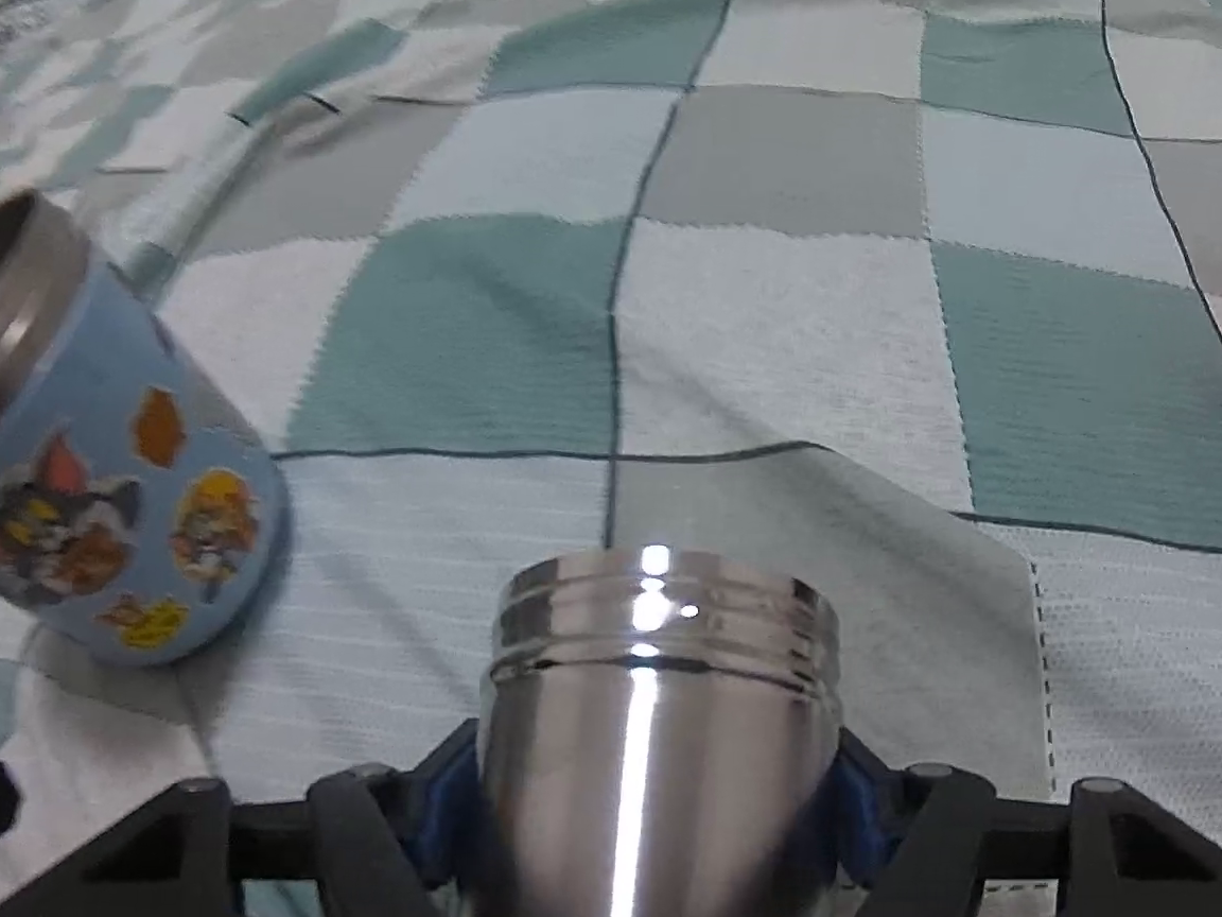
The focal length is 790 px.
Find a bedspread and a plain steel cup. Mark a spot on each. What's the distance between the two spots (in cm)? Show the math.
Bedspread: at (754, 260), depth ≈ 23.1 cm
Plain steel cup: at (659, 737), depth ≈ 10.0 cm
Offset in the image plane ≈ 11.7 cm
Depth offset = 23.1 − 10.0 = 13.1 cm
Total distance = √(offset in the image plane² + depth offset²) = √(11.7² + 13.1²) = 17.6 cm
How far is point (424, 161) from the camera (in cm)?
28.6
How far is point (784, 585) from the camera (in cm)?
11.3
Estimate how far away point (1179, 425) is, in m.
0.187
